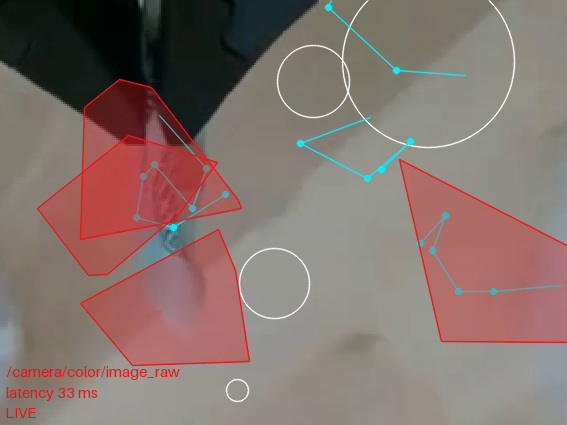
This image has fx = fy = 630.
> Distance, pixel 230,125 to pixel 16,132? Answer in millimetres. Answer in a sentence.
My estimate is 78 millimetres.
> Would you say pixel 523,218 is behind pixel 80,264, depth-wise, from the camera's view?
No
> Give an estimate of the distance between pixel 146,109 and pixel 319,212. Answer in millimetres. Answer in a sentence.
That's roughly 106 millimetres.
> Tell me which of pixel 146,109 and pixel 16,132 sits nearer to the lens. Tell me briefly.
Closer: pixel 146,109
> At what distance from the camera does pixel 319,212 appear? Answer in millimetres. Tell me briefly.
Depth: 195 millimetres.
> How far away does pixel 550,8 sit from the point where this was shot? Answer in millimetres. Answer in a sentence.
The camera is 171 millimetres from pixel 550,8.
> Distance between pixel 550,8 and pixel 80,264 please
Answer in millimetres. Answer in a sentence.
My estimate is 164 millimetres.
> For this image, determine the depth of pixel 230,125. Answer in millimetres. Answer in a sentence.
It's roughly 195 millimetres from the lens.
